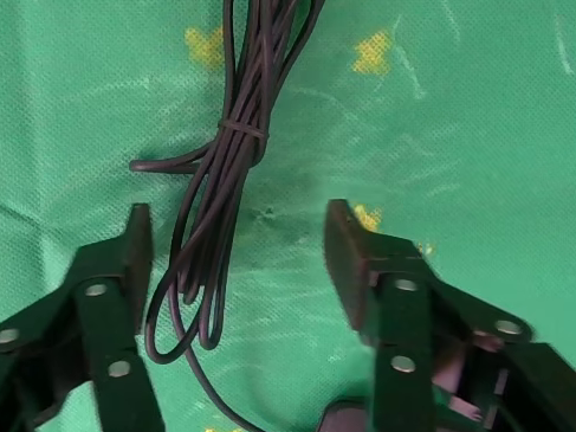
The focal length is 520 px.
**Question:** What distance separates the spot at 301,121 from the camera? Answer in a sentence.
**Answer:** The spot at 301,121 sits 6.5 in from the camera.

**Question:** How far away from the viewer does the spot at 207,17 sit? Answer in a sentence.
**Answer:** The spot at 207,17 appears at a camera distance of 5.9 in.

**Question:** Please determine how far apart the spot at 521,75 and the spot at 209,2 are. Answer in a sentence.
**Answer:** The distance from the spot at 521,75 to the spot at 209,2 is 4.2 in.

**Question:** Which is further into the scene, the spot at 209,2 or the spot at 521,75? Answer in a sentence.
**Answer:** Between the spot at 521,75 and the spot at 209,2, the one that lies farther from the camera is the spot at 521,75.

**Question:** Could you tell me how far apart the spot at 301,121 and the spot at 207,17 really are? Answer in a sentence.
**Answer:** The segment joining the spot at 301,121 and the spot at 207,17 has a length of 1.7 in.

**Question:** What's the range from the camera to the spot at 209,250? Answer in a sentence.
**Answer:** The spot at 209,250 lies at roughly 6.3 in from the camera.

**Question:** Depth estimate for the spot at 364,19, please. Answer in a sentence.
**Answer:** The spot at 364,19 sits 6.4 in from the camera.

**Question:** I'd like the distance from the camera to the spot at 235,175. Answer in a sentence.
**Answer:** Relative to the camera, the spot at 235,175 sits at a depth of 6.0 in.

